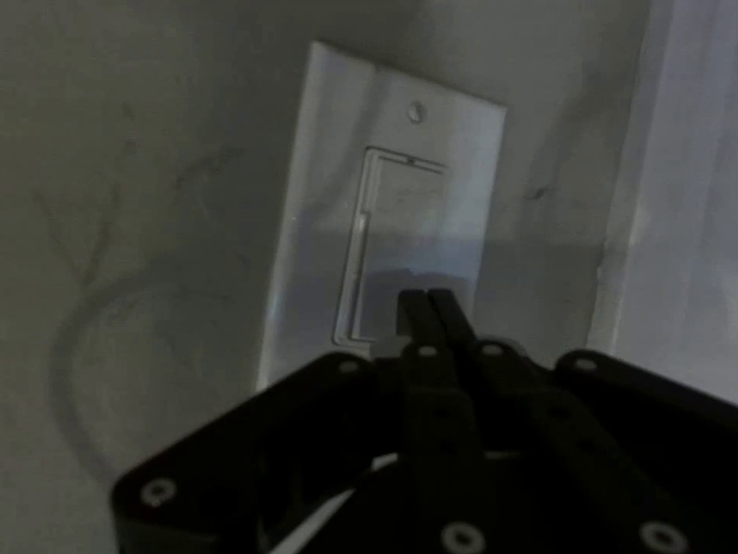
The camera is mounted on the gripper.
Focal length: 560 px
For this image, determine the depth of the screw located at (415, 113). 19.8cm
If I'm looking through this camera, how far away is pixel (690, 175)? 27.1cm
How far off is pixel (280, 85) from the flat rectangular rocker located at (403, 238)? 6.6cm
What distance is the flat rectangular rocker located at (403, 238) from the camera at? 20.0cm
